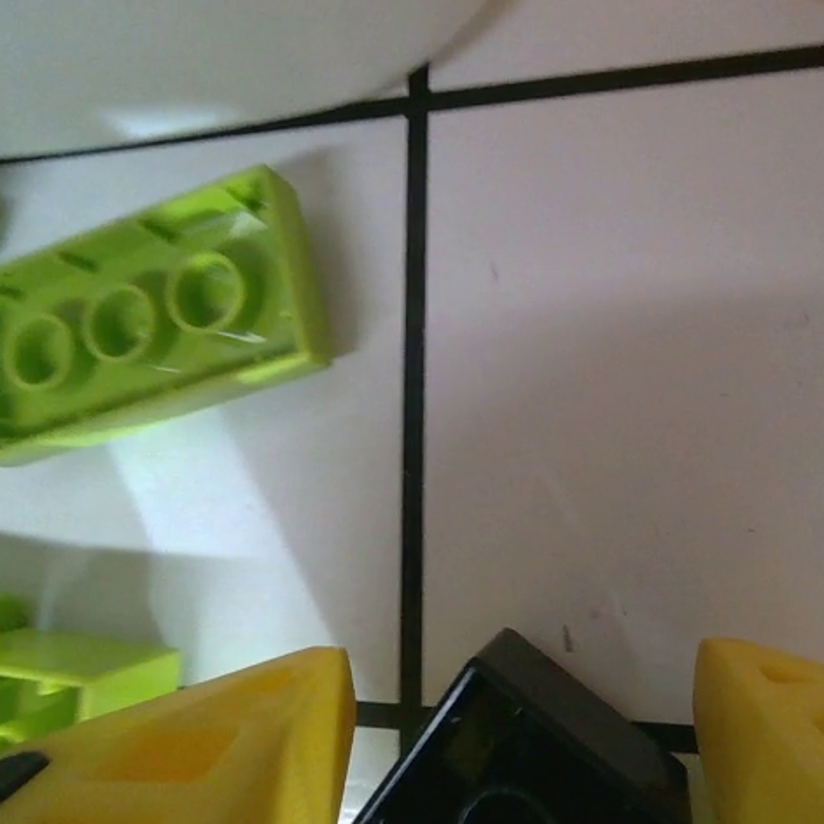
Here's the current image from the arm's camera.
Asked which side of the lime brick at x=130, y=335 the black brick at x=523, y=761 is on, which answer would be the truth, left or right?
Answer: right
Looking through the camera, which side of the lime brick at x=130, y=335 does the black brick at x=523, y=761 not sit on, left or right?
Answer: left
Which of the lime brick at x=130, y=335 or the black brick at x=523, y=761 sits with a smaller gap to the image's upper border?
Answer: the lime brick
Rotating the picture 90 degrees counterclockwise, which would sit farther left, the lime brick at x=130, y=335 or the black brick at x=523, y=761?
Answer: the lime brick
